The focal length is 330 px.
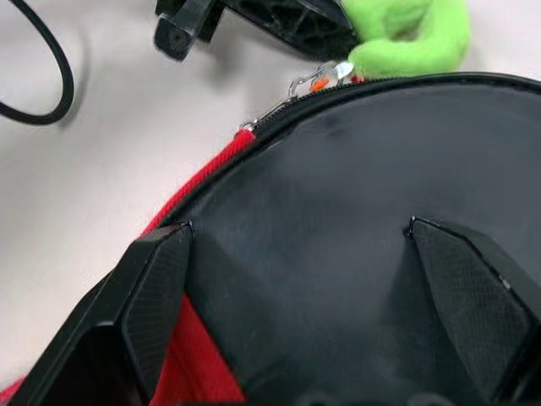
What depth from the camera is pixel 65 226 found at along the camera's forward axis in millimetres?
129

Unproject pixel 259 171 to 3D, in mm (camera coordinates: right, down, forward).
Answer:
(-2, -10, 110)

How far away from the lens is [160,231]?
0.290 feet

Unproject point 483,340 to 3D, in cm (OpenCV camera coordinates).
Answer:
(4.5, 2.9, 6.9)

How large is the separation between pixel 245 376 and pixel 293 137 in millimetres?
76

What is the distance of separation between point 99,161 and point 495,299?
0.490ft

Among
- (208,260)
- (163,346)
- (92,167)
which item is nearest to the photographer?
(163,346)

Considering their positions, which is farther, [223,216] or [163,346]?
[223,216]

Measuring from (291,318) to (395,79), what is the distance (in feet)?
0.33

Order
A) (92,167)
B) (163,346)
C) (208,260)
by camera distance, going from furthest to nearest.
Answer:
(92,167) → (208,260) → (163,346)

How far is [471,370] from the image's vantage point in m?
0.07

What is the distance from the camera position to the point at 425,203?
0.11 meters

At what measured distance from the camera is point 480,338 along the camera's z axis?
70mm

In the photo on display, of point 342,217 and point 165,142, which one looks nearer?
point 342,217

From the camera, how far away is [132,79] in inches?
6.84

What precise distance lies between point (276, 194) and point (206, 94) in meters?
0.08

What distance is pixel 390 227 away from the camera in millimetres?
105

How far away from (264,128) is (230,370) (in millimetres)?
76

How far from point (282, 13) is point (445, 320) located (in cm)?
13.9

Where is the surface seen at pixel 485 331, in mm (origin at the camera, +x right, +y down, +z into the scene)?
(45, 27, 68)

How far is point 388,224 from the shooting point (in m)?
0.11

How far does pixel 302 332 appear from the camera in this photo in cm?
9.3

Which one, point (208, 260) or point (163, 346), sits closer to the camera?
point (163, 346)
